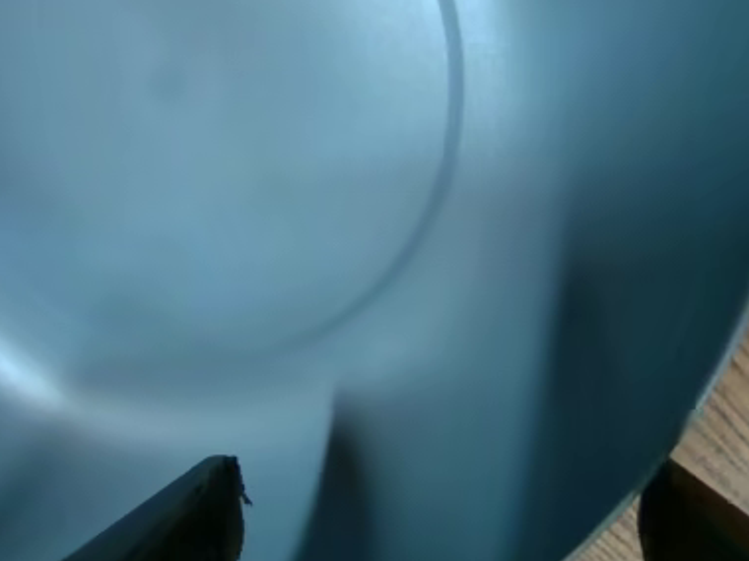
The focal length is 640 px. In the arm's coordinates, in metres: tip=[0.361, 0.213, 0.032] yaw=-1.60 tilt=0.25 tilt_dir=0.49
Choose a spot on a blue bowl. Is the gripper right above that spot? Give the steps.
Blue bowl: pixel (306, 201)
Spot straight below the gripper: (452, 429)
Gap right in the picture: about -0.033 m
Gap up in the picture: about 0.036 m
Picture right, in the arm's axes = (cos(yaw), sin(yaw)) = (cos(-1.60), sin(-1.60)) = (-0.029, -1.000)
Picture up, in the arm's axes = (-sin(yaw), cos(yaw)) = (1.000, -0.029)
Move = gap right * picture right + gap up * picture up = -0.033 * (-0.029, -1.000) + 0.036 * (1.000, -0.029) = (0.037, 0.032) m
Goal = tip + move = (0.361, 0.213) + (0.037, 0.032) = (0.398, 0.245) m
Length of the move = sqrt(0.037^2 + 0.032^2) = 0.049 m
Lined up (within 0.02 m)? 0.049 >= 0.02, so no
